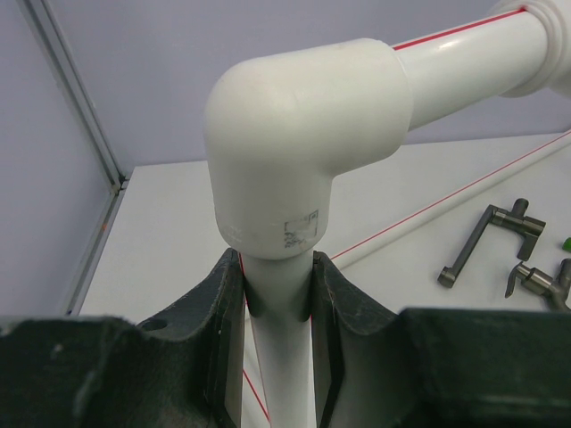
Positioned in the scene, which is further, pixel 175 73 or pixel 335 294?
pixel 175 73

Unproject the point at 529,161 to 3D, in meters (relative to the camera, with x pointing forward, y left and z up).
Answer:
(0.667, -0.468, 0.104)

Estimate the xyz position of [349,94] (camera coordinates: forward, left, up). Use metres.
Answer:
(0.085, -0.015, 0.030)

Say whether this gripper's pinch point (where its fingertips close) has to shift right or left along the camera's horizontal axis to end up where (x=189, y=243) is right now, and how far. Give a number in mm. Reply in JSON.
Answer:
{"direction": "left", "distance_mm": 150}

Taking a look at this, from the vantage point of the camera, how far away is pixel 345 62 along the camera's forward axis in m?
0.088

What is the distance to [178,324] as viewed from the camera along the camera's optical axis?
0.074m

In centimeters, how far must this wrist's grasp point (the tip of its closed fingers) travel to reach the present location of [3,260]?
44.2

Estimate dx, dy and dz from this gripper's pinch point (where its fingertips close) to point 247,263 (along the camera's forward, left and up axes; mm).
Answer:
(-36, 9, 3)

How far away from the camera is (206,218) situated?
0.599 meters

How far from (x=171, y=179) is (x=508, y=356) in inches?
27.35

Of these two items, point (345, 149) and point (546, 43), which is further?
point (546, 43)

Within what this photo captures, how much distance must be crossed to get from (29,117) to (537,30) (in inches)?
23.24

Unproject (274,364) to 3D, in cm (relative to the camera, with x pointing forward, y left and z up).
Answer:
(15.0, 0.5, -6.4)

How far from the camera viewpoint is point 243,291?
12.9cm

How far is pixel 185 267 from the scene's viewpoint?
1.716 feet

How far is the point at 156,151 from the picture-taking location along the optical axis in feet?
2.287

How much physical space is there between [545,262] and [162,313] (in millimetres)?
592

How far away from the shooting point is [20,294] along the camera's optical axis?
44.7 cm

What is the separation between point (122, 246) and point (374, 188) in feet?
1.447

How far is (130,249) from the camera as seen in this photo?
0.554 meters

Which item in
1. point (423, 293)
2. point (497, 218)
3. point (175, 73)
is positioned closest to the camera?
point (423, 293)

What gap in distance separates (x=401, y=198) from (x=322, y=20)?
32.6cm

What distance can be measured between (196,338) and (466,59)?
10.6 centimetres

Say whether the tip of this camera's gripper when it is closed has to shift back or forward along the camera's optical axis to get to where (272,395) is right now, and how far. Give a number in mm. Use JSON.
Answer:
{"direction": "forward", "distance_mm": 19}

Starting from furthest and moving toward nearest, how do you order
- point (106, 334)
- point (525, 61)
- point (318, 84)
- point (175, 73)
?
point (175, 73), point (525, 61), point (318, 84), point (106, 334)

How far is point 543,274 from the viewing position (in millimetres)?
462
